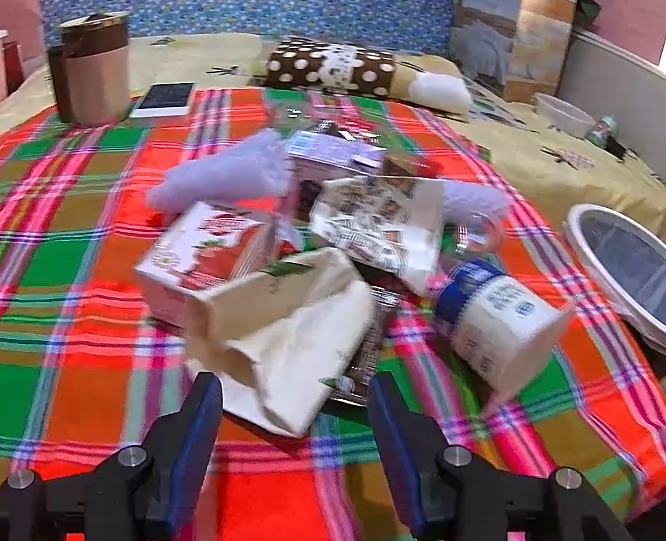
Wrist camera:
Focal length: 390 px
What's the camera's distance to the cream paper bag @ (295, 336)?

Somewhere near 17 centimeters.

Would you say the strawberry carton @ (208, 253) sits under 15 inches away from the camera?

yes

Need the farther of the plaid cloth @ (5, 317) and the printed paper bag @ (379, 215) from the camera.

the printed paper bag

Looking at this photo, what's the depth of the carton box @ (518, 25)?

I'd estimate 99 centimeters.

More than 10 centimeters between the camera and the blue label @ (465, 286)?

yes

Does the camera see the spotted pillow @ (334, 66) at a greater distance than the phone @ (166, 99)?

yes

